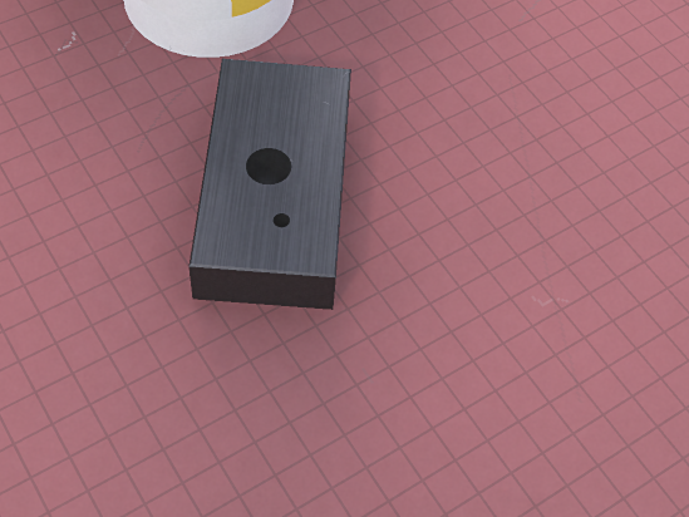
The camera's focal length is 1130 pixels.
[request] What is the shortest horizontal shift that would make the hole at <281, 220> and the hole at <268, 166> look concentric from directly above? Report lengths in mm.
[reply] 16
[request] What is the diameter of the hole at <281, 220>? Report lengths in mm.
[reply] 4
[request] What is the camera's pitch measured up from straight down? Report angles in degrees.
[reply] 32
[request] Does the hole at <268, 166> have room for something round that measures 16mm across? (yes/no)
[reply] No
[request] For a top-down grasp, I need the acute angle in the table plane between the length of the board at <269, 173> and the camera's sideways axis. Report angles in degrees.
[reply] 87
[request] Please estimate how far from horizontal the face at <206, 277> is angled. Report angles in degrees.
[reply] 90
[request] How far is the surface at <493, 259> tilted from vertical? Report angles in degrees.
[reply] 90
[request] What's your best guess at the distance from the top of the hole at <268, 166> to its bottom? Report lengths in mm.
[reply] 9
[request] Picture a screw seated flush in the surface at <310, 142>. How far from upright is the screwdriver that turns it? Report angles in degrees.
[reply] 0
